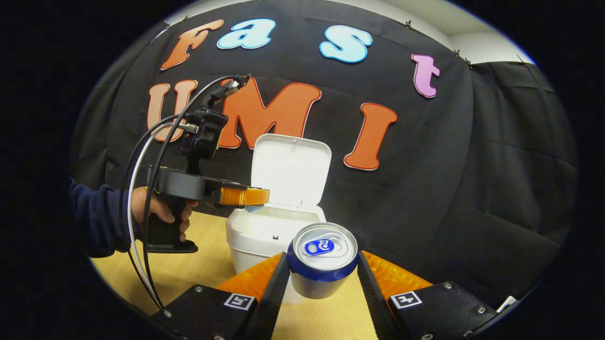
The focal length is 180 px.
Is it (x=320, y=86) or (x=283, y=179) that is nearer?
(x=283, y=179)

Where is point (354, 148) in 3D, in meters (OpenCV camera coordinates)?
(0.193, -0.092, 0.617)

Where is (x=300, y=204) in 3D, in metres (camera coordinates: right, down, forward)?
(-0.007, 0.103, 0.449)

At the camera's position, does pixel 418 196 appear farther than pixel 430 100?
Yes

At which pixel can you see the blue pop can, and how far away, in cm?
[322,260], 11.1 cm

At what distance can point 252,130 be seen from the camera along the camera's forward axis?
0.560 m

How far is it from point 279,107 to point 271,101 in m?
0.036

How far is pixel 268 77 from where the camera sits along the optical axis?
49.5 cm

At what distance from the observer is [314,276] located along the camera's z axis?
0.105m

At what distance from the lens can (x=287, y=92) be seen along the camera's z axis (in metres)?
0.515

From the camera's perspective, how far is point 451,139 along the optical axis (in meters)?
0.531

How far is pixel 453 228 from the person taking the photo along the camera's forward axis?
48.6 centimetres

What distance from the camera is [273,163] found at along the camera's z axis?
0.417 m

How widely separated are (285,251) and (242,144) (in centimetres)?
44.6

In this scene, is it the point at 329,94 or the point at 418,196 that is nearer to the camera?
the point at 329,94

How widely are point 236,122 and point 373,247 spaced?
908 millimetres

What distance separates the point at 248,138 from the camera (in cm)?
57.0

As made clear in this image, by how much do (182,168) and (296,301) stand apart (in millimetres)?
682
